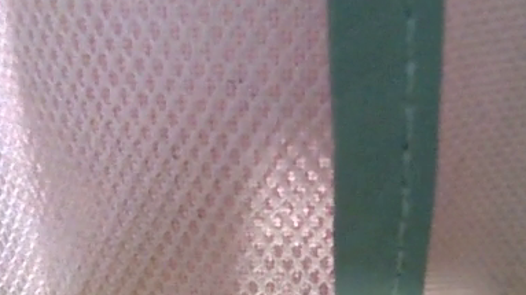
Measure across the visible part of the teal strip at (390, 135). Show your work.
Real size ≈ 1.0 cm
Opposite edges: (334, 135), (436, 135)
Size in pixels = 436 − 334 = 102 px
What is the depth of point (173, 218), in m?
0.066
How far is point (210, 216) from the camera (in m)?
0.064
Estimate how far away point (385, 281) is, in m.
0.062
